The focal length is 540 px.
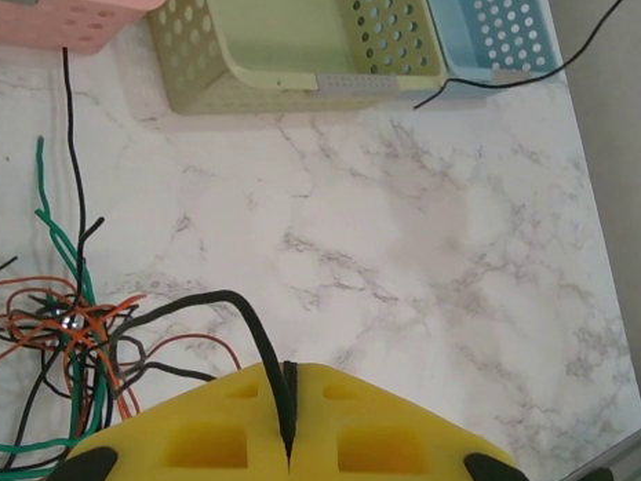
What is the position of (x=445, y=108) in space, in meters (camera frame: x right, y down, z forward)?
(0.131, -0.139, 0.568)

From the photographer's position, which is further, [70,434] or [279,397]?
[70,434]

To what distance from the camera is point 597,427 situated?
644 millimetres

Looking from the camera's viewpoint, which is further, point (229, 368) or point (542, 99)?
point (542, 99)

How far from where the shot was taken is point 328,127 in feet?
1.463

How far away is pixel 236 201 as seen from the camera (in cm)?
37.1

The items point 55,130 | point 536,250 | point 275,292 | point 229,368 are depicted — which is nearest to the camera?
point 55,130

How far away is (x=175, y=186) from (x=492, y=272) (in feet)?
1.169

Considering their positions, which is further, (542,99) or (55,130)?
(542,99)

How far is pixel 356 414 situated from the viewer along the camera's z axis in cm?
7.4

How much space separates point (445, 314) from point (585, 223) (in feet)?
1.128

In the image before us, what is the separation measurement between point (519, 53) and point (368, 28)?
0.218m

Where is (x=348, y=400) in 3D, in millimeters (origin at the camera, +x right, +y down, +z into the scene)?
(4, 23, 79)

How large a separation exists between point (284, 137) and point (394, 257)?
14.2cm

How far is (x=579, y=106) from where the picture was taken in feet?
2.782

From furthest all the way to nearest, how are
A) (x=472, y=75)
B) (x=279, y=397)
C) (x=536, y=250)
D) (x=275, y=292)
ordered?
1. (x=536, y=250)
2. (x=472, y=75)
3. (x=275, y=292)
4. (x=279, y=397)

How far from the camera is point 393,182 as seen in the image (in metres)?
0.488

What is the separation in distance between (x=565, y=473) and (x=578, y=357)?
13.3 centimetres

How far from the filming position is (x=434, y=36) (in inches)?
16.65

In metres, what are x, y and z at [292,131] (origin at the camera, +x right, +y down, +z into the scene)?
(-0.022, -0.085, 0.419)

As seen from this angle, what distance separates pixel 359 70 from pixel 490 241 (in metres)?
0.229

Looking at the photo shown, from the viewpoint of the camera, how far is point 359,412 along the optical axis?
0.245ft

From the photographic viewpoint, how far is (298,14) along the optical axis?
443 millimetres
